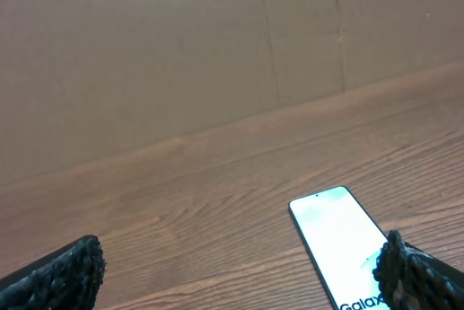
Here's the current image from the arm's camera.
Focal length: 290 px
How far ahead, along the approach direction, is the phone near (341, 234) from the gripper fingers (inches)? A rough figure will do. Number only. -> 6
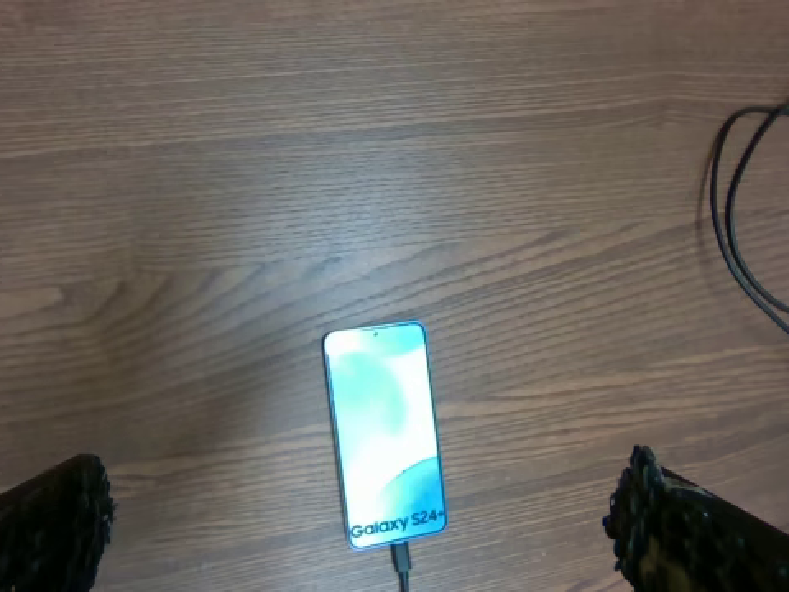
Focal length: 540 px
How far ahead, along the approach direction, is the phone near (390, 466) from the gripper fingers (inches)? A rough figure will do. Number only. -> 9
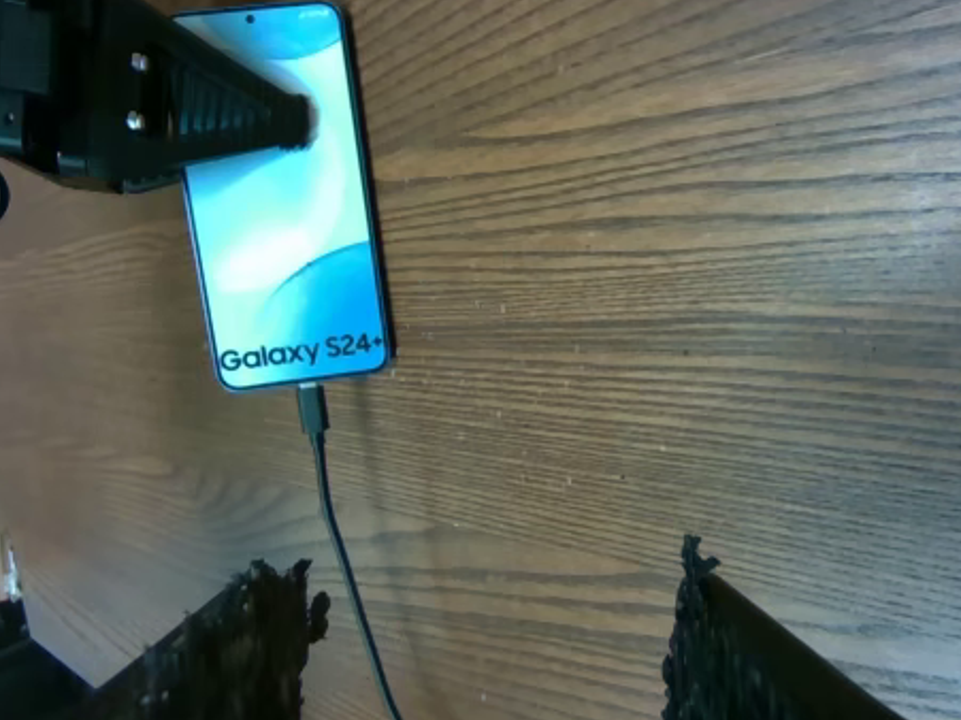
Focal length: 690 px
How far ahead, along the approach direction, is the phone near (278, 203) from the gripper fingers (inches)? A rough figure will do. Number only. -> 9
